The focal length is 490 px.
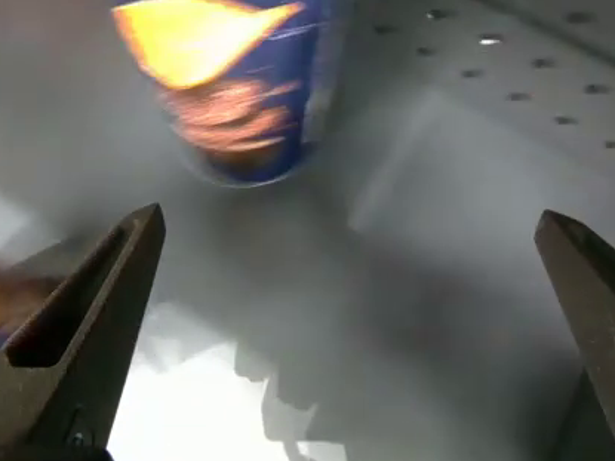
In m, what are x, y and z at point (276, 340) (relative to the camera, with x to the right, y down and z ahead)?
(-0.014, 0.050, 0.219)

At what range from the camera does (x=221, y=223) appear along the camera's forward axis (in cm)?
23.8

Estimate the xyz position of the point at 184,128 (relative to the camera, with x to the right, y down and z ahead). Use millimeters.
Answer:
(-52, -43, 208)

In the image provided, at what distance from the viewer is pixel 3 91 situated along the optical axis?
0.855 feet

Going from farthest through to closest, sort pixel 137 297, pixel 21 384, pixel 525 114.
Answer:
pixel 525 114
pixel 137 297
pixel 21 384

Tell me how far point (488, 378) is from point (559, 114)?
0.135 meters

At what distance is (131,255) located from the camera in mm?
100

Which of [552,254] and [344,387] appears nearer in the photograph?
[552,254]

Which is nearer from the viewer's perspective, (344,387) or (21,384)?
(21,384)

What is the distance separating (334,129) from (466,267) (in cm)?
9.8

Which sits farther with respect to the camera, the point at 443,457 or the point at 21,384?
the point at 443,457

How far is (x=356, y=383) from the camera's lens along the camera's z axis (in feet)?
0.703

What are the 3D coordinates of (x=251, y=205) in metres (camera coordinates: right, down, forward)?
(-0.028, -0.012, 0.241)

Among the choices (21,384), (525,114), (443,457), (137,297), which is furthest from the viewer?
(525,114)

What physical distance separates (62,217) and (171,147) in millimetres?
62

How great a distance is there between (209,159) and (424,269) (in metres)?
0.115

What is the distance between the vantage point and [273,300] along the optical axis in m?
0.226

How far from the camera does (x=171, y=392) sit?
21.0 centimetres

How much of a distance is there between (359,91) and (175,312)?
151mm

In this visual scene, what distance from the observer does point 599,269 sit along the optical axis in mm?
93

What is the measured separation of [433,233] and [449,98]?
3.18 inches

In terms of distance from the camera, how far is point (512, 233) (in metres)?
0.242

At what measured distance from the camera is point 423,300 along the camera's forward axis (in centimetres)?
22.8
